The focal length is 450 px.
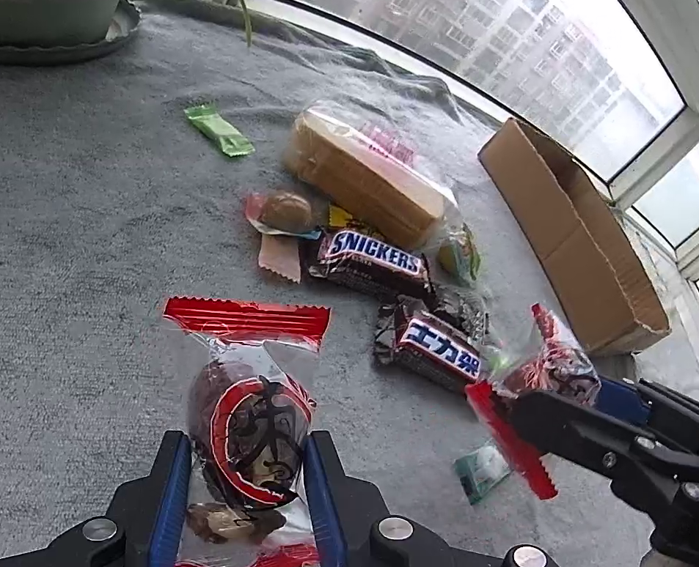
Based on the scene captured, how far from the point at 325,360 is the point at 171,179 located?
11.9 centimetres

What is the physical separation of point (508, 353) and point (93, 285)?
0.248m

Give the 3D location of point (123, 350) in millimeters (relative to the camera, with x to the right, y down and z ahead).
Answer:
(-82, 24, 148)

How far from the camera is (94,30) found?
229 millimetres

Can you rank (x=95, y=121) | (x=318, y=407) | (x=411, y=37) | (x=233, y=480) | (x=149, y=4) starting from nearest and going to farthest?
(x=233, y=480) → (x=318, y=407) → (x=95, y=121) → (x=149, y=4) → (x=411, y=37)

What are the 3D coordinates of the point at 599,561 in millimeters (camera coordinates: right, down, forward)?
(188, 180, 236)

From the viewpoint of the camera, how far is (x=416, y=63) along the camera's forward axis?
0.527 metres

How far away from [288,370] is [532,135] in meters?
0.465

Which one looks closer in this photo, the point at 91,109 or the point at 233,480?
the point at 233,480

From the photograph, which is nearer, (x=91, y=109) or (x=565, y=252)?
(x=91, y=109)

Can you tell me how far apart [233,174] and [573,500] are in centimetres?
29.5

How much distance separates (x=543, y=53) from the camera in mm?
566

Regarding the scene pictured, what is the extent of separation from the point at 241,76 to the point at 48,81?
0.478ft

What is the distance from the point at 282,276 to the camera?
0.701ft

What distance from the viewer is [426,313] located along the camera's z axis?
230 millimetres

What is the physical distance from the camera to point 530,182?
413 millimetres

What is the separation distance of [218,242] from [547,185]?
0.326 metres

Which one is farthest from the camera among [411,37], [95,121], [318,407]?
[411,37]

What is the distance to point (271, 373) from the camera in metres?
0.112

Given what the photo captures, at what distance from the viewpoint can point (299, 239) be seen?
0.228 meters

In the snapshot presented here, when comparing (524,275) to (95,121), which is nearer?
(95,121)

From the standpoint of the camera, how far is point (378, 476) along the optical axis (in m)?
0.180

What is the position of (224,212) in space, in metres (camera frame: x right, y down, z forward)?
(-0.061, -0.036, 0.217)
